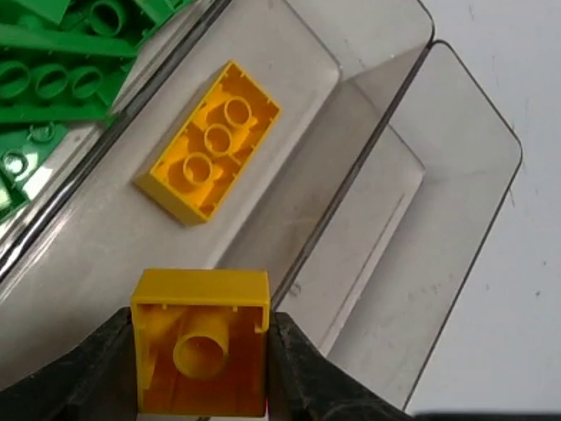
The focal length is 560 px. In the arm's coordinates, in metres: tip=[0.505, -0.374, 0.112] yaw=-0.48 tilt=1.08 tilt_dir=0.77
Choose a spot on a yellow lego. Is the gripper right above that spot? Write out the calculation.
Yellow lego: pixel (201, 367)
Going straight down, the gripper lands at: (203, 323)
Gap right in the image ≈ -0.007 m
Gap up in the image ≈ -0.010 m
Image right, in the arm's axes = (cos(yaw), sin(yaw)) = (cos(-0.48), sin(-0.48)) = (0.887, -0.462)
Image up, in the arm's axes = (-sin(yaw), cos(yaw)) = (0.462, 0.887)
Move = gap right × image right + gap up × image up = -0.007 × (0.887, -0.462) + (-0.010) × (0.462, 0.887) = (-0.011, -0.006) m
Goal = tip + move = (0.505, -0.374) + (-0.011, -0.006) = (0.494, -0.380) m
Distance to move = √((-0.011)² + (-0.006)²) = 0.013 m
Lined up (within 0.02 m)? 0.013 < 0.02, so yes
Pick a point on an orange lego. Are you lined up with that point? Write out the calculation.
Orange lego: pixel (213, 141)
Going straight down, the gripper lands at: (203, 323)
Gap right in the image ≈ 0.040 m
Gap up in the image ≈ 0.076 m
Image right, in the arm's axes = (cos(yaw), sin(yaw)) = (cos(-0.48), sin(-0.48)) = (0.887, -0.462)
Image up, in the arm's axes = (-sin(yaw), cos(yaw)) = (0.462, 0.887)
Move = gap right × image right + gap up × image up = 0.040 × (0.887, -0.462) + 0.076 × (0.462, 0.887) = (0.071, 0.049) m
Goal = tip + move = (0.505, -0.374) + (0.071, 0.049) = (0.576, -0.325) m
Distance to move = √(0.071² + 0.049²) = 0.086 m
Lined up (within 0.02 m)? 0.086 ≥ 0.02, so no
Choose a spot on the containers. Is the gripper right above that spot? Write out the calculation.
Containers: pixel (392, 98)
Going straight down, the gripper lands at: (203, 323)
Gap right in the image ≈ 0.102 m
Gap up in the image ≈ 0.092 m
Image right, in the arm's axes = (cos(yaw), sin(yaw)) = (cos(-0.48), sin(-0.48)) = (0.887, -0.462)
Image up, in the arm's axes = (-sin(yaw), cos(yaw)) = (0.462, 0.887)
Move = gap right × image right + gap up × image up = 0.102 × (0.887, -0.462) + 0.092 × (0.462, 0.887) = (0.133, 0.034) m
Goal = tip + move = (0.505, -0.374) + (0.133, 0.034) = (0.638, -0.340) m
Distance to move = √(0.133² + 0.034²) = 0.137 m
Lined up (within 0.02 m)? 0.137 ≥ 0.02, so no
